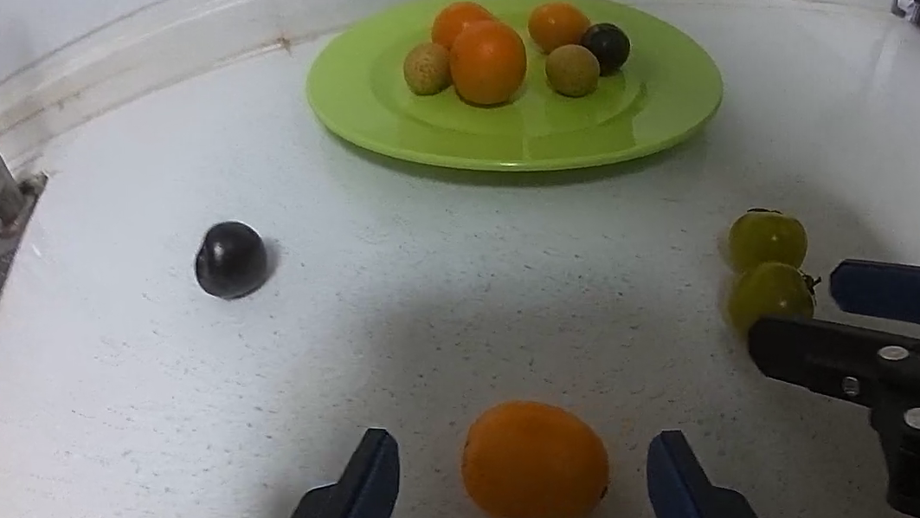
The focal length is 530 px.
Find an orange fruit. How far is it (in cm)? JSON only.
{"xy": [530, 461], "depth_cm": 11.7}
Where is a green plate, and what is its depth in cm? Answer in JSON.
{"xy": [641, 109], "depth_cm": 24.2}
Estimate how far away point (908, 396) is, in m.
0.088
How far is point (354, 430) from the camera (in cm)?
14.6
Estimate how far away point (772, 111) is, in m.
0.272
